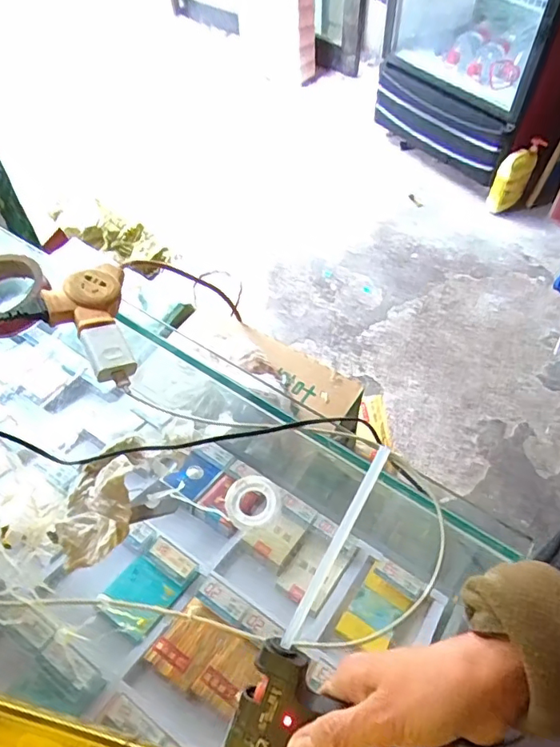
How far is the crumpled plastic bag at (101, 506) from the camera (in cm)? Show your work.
Opposite edges: (128, 457), (67, 572)
True size ≈ 11.3 cm
Size in the image = √((128 - 67)² + (572 - 457)²) = 130 px
Focal length ≈ 520 px
Depth = focal length × true size / size in the image = 520 × 11.3 / 130 = 45.2 cm
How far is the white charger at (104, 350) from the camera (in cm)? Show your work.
Opposite edges: (98, 326), (123, 383)
True size ≈ 6.3 cm
Size in the image = √((123 - 98)² + (383 - 326)²) = 62 px
Depth = focal length × true size / size in the image = 520 × 6.3 / 62 = 52.8 cm
